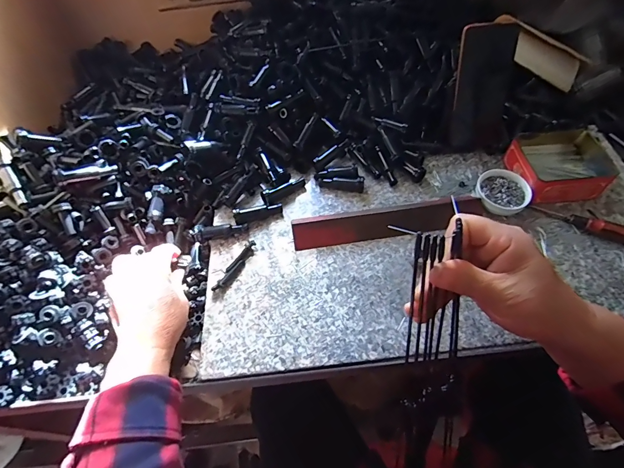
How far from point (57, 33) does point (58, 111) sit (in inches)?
5.35

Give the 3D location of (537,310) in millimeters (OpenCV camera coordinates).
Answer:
(151, 51, 223)

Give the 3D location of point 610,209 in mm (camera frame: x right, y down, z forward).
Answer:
(438, -36, 481)

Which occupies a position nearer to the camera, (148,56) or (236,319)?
(236,319)

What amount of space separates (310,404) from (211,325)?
190 mm

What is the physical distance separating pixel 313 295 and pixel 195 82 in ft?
1.326

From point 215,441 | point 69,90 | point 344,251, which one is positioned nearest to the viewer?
point 344,251

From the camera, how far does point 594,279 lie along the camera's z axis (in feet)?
1.385

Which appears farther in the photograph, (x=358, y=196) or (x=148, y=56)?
(x=148, y=56)

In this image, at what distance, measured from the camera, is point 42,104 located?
0.582 m

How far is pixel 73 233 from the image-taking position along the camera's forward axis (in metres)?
0.462

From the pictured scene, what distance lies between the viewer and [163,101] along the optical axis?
22.37 inches

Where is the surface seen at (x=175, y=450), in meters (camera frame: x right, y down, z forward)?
(-0.119, 0.191, 0.325)

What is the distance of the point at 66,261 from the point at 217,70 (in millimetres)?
345

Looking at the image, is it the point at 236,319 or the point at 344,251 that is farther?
the point at 344,251

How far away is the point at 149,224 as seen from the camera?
48.6cm

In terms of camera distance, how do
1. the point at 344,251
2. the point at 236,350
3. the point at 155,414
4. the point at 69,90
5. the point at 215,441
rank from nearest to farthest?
the point at 155,414, the point at 236,350, the point at 344,251, the point at 69,90, the point at 215,441

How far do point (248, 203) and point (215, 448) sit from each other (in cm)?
84.8

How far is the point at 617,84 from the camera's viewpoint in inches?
23.10

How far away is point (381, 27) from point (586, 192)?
15.70 inches

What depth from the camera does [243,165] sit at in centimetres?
53.0

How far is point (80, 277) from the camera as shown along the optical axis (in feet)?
1.463

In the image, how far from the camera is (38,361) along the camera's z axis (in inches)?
16.02
